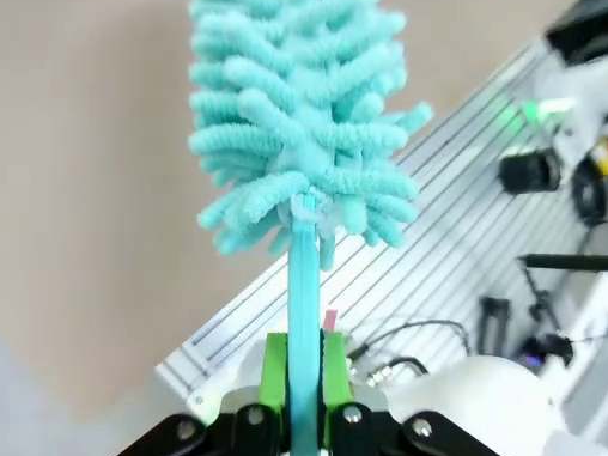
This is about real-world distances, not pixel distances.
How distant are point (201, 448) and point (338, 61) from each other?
0.11m

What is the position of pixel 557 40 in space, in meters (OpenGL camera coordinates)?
(1.283, 0.944, -1.786)

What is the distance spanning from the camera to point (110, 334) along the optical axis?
1.262 feet

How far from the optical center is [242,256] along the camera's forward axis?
17.18 inches

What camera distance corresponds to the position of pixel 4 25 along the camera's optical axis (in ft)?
1.10

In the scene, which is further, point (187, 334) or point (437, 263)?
point (437, 263)

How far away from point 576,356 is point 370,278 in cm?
48.7

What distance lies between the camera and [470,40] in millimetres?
575

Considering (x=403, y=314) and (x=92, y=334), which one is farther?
(x=403, y=314)

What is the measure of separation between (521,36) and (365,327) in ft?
1.81

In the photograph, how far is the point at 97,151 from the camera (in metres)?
0.38

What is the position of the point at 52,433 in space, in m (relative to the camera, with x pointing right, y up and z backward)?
(-0.684, -0.565, -0.954)

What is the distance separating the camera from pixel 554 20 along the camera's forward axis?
677 millimetres

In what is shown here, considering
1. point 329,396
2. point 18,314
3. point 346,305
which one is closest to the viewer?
point 329,396

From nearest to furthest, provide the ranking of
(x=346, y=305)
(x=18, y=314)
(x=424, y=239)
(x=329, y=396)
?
1. (x=329, y=396)
2. (x=18, y=314)
3. (x=346, y=305)
4. (x=424, y=239)

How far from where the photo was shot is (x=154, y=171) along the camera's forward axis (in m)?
0.40

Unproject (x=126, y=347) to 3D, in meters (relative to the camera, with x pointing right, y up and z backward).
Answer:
(-0.174, -0.117, -0.390)

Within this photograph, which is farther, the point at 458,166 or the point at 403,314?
the point at 458,166

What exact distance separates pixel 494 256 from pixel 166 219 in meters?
0.62

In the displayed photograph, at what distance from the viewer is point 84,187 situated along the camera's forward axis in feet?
1.24

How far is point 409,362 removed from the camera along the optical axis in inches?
25.78

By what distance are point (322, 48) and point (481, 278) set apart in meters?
0.74

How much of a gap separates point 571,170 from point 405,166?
478mm
